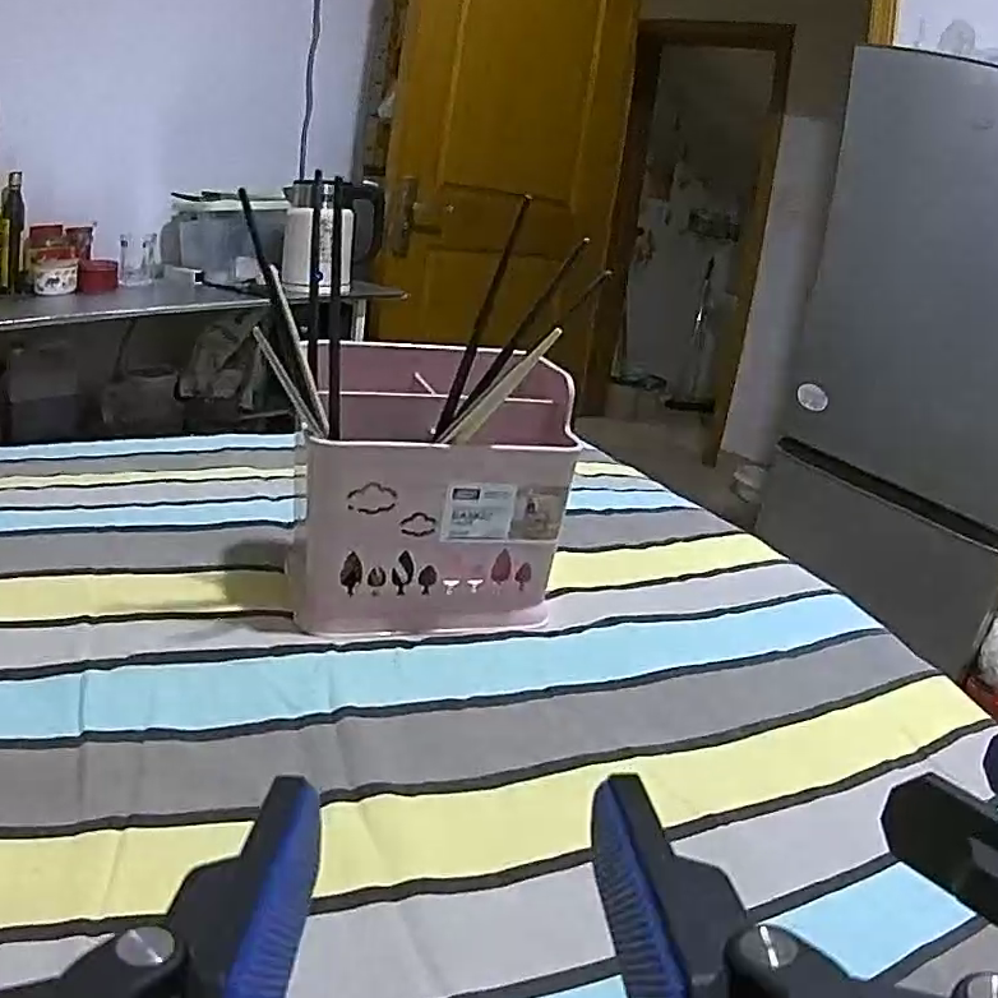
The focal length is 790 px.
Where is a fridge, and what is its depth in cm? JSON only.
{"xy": [941, 364], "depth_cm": 106.4}
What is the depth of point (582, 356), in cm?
243.6
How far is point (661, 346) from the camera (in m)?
4.013
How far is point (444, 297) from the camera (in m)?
1.841
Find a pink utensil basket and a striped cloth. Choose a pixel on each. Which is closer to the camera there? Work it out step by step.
Pink utensil basket: at (415, 537), depth ≈ 40.7 cm
Striped cloth: at (18, 687), depth ≈ 33.2 cm
Comparison: 33.2 < 40.7
Answer: striped cloth
